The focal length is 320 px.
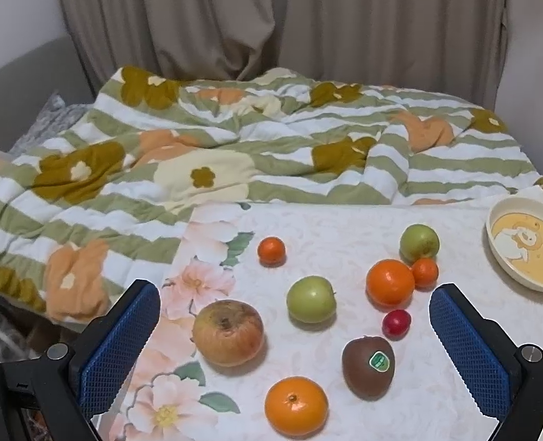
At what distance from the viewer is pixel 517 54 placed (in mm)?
926

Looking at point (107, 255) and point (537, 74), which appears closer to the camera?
point (107, 255)

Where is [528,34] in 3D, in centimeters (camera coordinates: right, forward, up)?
(103.7, 80.8, 73.7)

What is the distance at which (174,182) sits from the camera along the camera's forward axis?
82.1 centimetres

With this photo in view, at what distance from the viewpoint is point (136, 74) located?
3.425 ft

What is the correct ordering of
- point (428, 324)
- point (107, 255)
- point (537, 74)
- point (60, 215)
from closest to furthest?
point (428, 324) < point (107, 255) < point (60, 215) < point (537, 74)

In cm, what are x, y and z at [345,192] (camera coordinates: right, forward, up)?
(16.4, 69.8, 6.3)

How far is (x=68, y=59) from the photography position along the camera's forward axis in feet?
3.94

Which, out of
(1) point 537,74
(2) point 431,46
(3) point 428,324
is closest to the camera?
(3) point 428,324

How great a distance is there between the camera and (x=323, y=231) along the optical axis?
45.5cm

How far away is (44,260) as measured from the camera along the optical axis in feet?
2.22

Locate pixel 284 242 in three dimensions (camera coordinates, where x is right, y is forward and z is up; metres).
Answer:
(0.018, 0.446, -0.030)

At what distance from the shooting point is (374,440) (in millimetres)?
244

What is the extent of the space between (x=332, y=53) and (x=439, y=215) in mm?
1177

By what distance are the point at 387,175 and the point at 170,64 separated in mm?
1139

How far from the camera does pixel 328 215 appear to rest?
479 mm

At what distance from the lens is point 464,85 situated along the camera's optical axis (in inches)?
51.50

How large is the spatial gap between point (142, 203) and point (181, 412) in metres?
0.63

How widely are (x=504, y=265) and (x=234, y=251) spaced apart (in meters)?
0.38

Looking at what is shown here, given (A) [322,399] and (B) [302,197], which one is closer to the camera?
(A) [322,399]

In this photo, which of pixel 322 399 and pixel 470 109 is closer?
pixel 322 399

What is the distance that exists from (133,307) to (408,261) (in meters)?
0.38

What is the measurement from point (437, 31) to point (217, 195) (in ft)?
4.10
